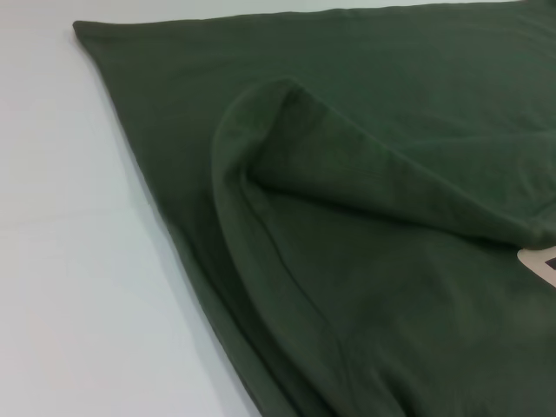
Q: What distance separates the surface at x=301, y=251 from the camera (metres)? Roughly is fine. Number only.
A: 0.27
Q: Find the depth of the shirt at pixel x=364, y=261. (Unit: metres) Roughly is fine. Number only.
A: 0.27
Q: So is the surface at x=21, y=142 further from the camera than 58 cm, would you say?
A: no
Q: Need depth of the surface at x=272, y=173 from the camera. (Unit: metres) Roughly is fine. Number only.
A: 0.30
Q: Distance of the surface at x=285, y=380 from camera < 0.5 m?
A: yes
